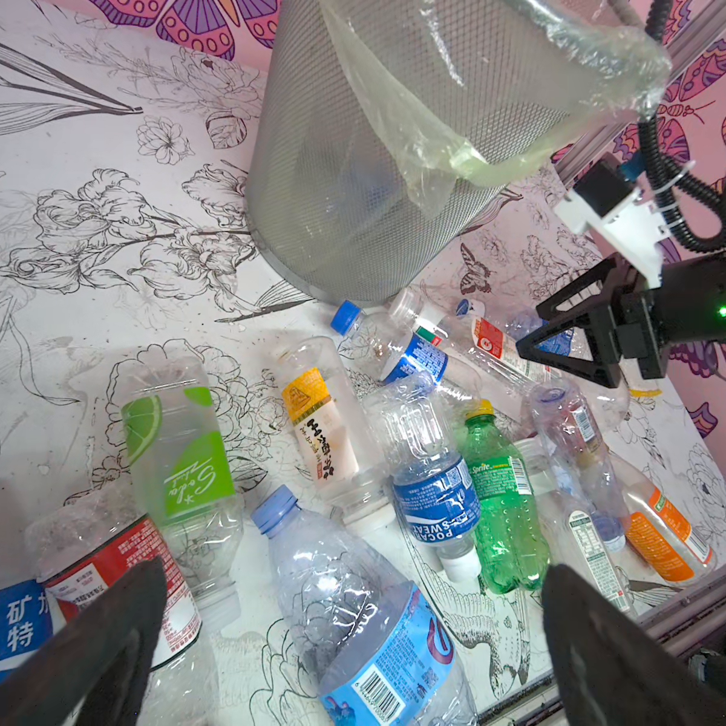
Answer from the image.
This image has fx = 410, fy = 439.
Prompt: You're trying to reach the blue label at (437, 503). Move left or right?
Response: From what I can see, right.

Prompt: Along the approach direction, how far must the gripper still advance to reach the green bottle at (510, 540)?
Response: Roughly 17.5 centimetres ahead of the tips.

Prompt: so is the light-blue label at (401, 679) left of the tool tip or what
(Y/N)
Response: N

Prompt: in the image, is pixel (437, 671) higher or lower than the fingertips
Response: Pixel (437, 671) is lower in the image.

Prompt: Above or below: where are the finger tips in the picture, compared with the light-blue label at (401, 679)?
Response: The finger tips appear above the light-blue label at (401, 679) in the picture.

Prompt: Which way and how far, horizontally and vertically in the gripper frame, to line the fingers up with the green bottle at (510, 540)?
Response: Aligning the claw with the green bottle at (510, 540) in the end effector's frame takes 12.9 centimetres to the right and 19.3 centimetres down.

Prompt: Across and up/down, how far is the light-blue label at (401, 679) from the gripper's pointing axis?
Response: Move the gripper 3.0 centimetres to the right and 20.9 centimetres down.

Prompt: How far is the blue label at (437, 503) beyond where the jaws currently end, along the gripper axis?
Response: 17.4 centimetres.

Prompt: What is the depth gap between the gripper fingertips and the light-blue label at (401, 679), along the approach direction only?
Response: Estimated 8.6 centimetres.

